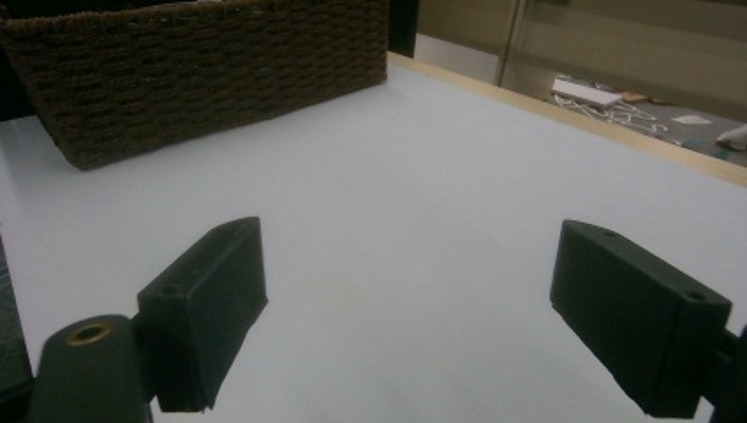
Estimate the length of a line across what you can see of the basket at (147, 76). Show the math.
Real span ≈ 34.4 cm
Edges: (25, 84), (370, 84)
Span in pixels = 370 − 25 = 345 px
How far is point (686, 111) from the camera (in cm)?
204.8
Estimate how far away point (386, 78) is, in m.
0.523
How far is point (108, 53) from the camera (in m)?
0.308
